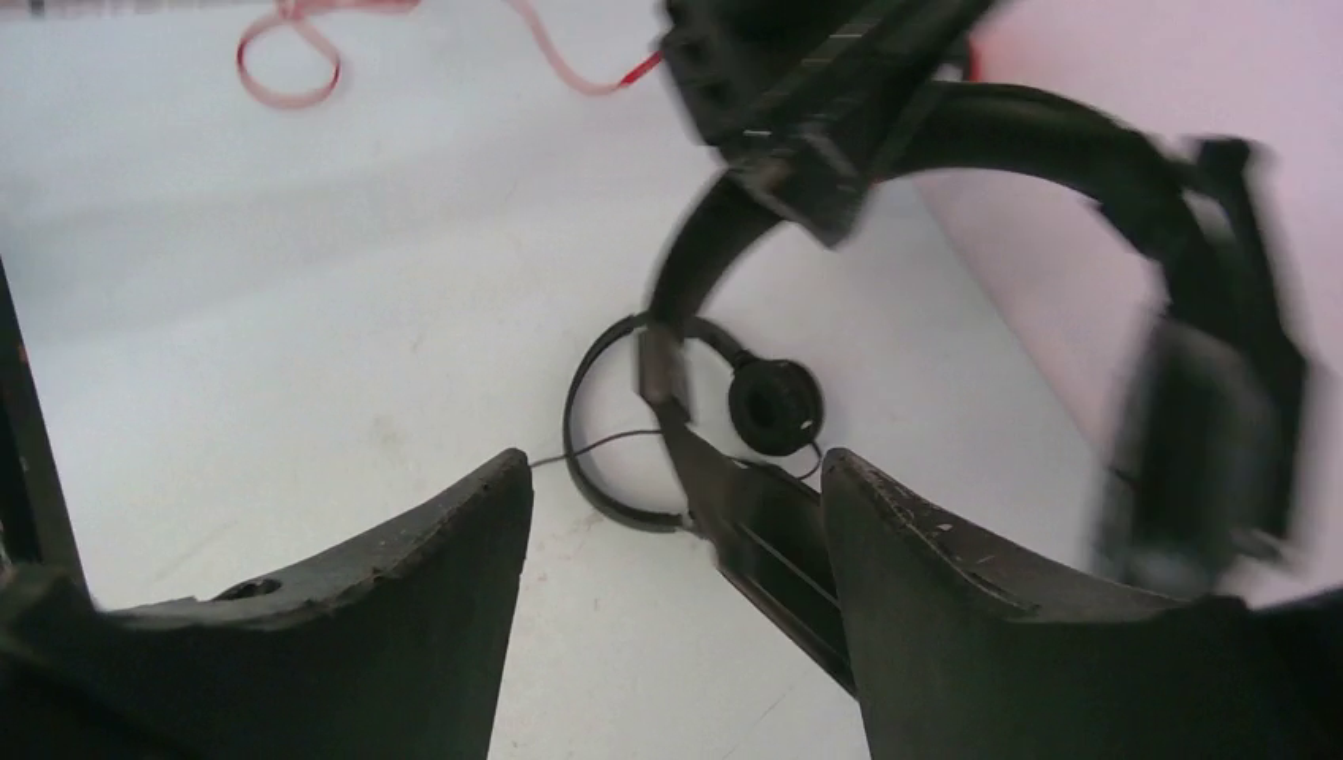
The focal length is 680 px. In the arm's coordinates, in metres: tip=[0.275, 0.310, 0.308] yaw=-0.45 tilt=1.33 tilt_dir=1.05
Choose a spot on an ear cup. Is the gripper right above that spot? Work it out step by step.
Ear cup: pixel (776, 407)
Spot straight below the gripper: (534, 616)
Error right in the image ~ 0.147 m
Error up in the image ~ 0.133 m
Image right, in the arm's axes = (cos(yaw), sin(yaw)) = (cos(-0.45), sin(-0.45)) = (0.900, -0.435)
Image up, in the arm's axes = (-sin(yaw), cos(yaw)) = (0.435, 0.900)
Move = error right * image right + error up * image up = 0.147 * (0.900, -0.435) + 0.133 * (0.435, 0.900) = (0.190, 0.056) m
Goal = tip + move = (0.275, 0.310) + (0.190, 0.056) = (0.465, 0.366) m
Length of the move = sqrt(0.190**2 + 0.056**2) = 0.198 m
Lined up (within 0.02 m)? 0.198 >= 0.02, so no
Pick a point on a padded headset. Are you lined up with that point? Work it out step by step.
Padded headset: pixel (1201, 478)
Spot straight below the gripper: (534, 616)
Error right in the image ~ 0.135 m
Error up in the image ~ 0.002 m
Image right, in the arm's axes = (cos(yaw), sin(yaw)) = (cos(-0.45), sin(-0.45)) = (0.900, -0.435)
Image up, in the arm's axes = (-sin(yaw), cos(yaw)) = (0.435, 0.900)
Move = error right * image right + error up * image up = 0.135 * (0.900, -0.435) + 0.002 * (0.435, 0.900) = (0.122, -0.057) m
Goal = tip + move = (0.275, 0.310) + (0.122, -0.057) = (0.397, 0.253) m
Length of the move = sqrt(0.122**2 + (-0.057)**2) = 0.135 m
Lined up (within 0.02 m)? 0.135 >= 0.02, so no
